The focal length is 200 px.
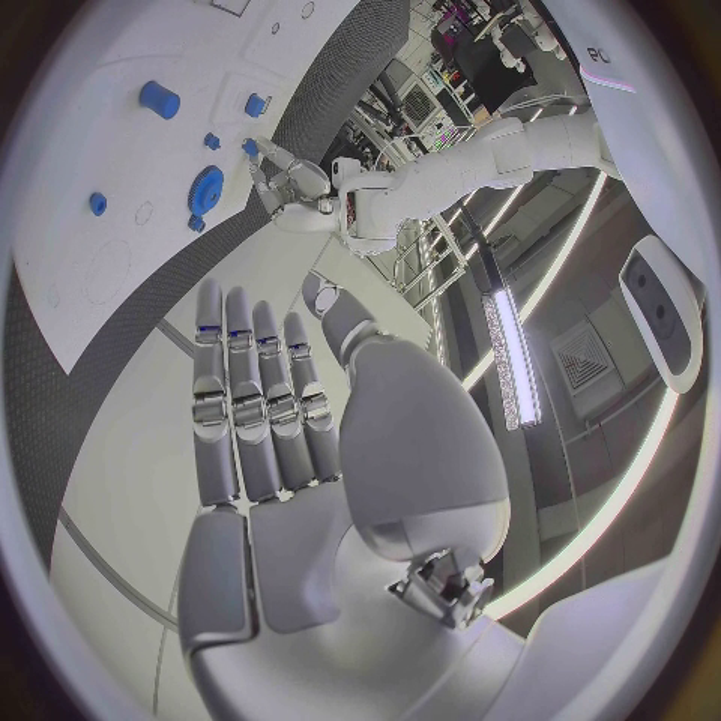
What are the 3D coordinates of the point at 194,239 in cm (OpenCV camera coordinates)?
(-27.4, -16.5, 26.4)

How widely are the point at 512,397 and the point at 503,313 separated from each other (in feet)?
0.707

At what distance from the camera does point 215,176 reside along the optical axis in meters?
0.201

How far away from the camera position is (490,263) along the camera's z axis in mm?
578

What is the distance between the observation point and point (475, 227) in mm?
588

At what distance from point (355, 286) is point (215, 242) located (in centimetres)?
92.1

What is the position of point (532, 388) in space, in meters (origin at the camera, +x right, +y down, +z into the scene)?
(0.489, 0.064, 0.427)

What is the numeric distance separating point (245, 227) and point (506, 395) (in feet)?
2.661

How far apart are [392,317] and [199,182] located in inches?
45.95

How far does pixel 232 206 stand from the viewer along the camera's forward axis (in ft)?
1.046

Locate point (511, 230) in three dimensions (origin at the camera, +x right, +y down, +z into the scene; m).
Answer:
(2.354, -1.539, 2.260)

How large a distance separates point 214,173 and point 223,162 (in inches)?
1.13

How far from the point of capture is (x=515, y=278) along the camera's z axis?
2041mm

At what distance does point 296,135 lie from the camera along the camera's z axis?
1.134ft

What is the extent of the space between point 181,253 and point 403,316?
1.196 metres

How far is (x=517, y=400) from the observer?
0.458m

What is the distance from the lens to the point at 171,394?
0.840m

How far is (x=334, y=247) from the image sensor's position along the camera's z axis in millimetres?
1162
